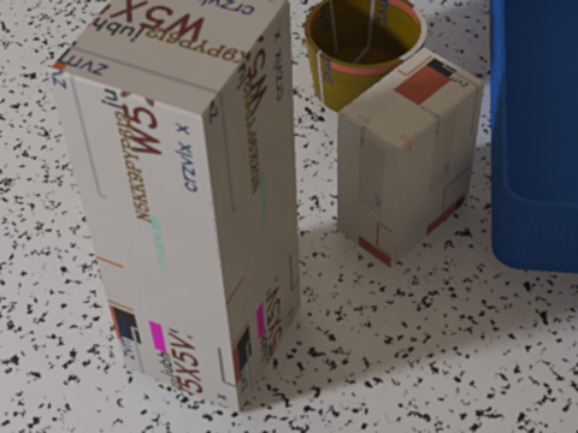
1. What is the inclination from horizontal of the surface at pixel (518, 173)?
Approximately 0°.
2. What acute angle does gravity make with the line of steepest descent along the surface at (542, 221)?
Approximately 0°.
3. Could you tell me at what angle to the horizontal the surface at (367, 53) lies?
Approximately 1°.
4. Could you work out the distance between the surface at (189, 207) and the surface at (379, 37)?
Approximately 8.3 in.
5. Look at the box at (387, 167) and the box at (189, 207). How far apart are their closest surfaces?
Approximately 1.4 in.
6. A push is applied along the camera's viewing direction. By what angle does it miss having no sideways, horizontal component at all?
Approximately 41°.
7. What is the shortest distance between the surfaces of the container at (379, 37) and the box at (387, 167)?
Approximately 1.1 in.
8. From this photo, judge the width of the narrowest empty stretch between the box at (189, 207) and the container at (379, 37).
Approximately 3.7 in.
